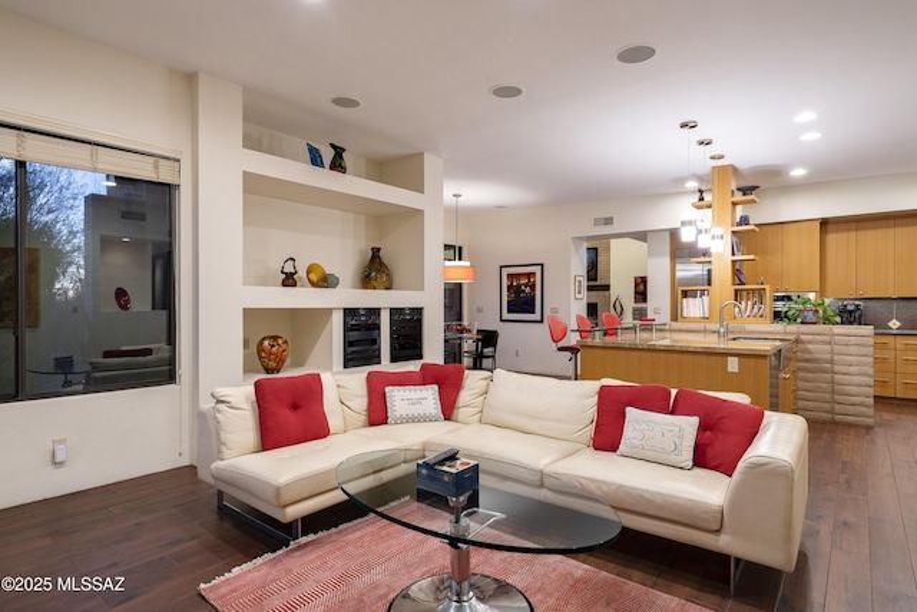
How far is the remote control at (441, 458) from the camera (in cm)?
224.8
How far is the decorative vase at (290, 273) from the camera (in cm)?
453.9
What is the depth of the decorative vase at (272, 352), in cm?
437.5
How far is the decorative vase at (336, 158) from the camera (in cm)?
469.9
